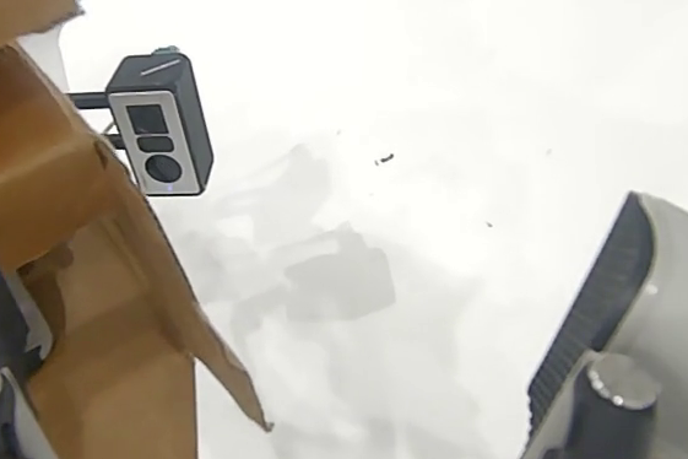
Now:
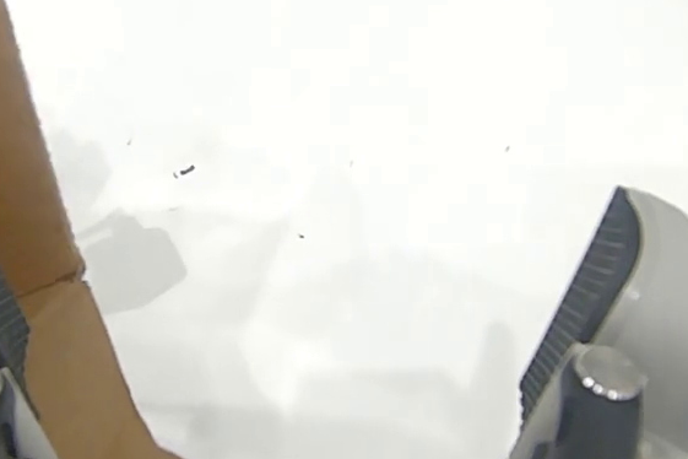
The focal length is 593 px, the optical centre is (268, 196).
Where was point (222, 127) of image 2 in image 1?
[427, 119]
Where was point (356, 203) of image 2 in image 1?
[559, 194]
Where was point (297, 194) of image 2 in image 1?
[497, 185]
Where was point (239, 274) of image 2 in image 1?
[433, 260]
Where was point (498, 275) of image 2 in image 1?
out of view
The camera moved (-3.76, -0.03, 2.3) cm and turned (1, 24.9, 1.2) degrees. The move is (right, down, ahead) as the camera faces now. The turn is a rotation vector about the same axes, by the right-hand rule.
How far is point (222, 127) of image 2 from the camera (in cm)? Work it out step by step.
In image 1: (427, 119)
Lens distortion: small
Without the rotation = (427, 119) rotated by (-1, -24.9, -1.2) degrees = (163, 130)
Parallax in x = 163 - 222 = -59 px
Pixels from centre = 163 - 268 = -105 px
Depth = (focal length · move right - pixels from centre · move ahead) / parallax = (593 · (-3.76) - (-105) · 2.3) / (-59) = (-2229.68 - (-241.5)) / (-59) = -1988.18 / (-59) = 33.7 cm
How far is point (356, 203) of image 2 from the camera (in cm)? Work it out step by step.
In image 1: (559, 194)
Lens distortion: small
Without the rotation = (559, 194) rotated by (-1, -24.9, -1.2) degrees = (281, 201)
Parallax in x = 281 - 356 = -75 px
Pixels from centre = 281 - 268 = 13 px
Depth = (focal length · move right - pixels from centre · move ahead) / parallax = (593 · (-3.76) - 13 · 2.3) / (-75) = (-2229.68 - 29.9) / (-75) = -2259.58 / (-75) = 30.1 cm
